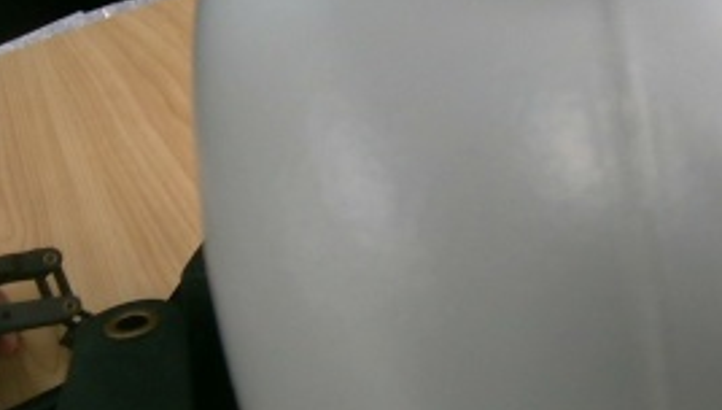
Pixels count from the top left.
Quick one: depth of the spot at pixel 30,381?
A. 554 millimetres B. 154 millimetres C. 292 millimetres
C.
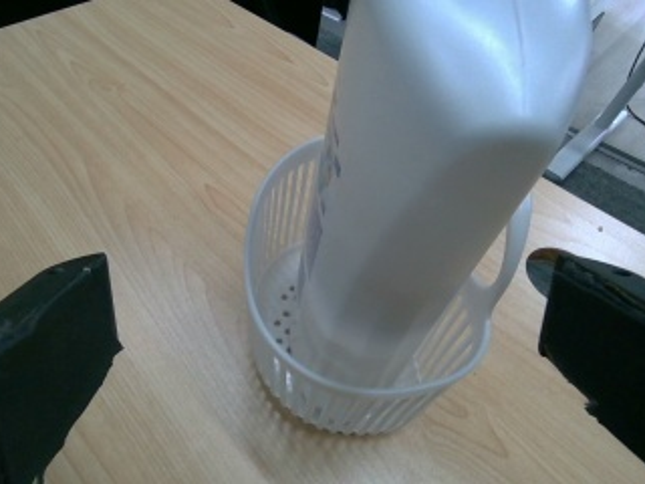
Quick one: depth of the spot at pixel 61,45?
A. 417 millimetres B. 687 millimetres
A.
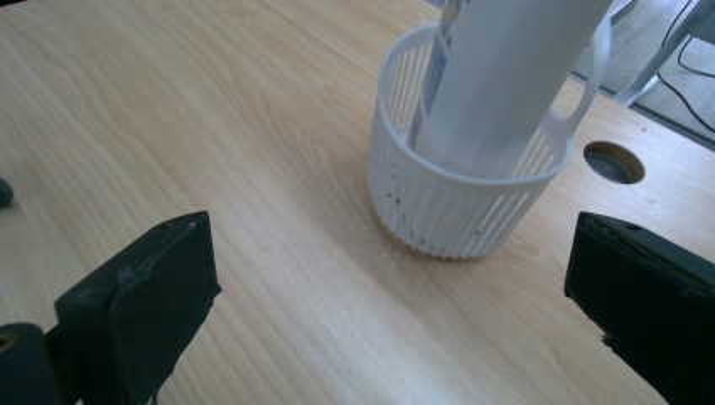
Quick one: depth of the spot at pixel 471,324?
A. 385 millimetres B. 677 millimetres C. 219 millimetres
C.
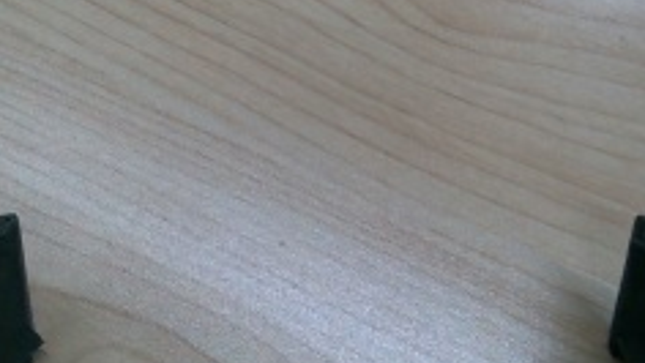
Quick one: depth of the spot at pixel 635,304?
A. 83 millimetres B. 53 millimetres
A.
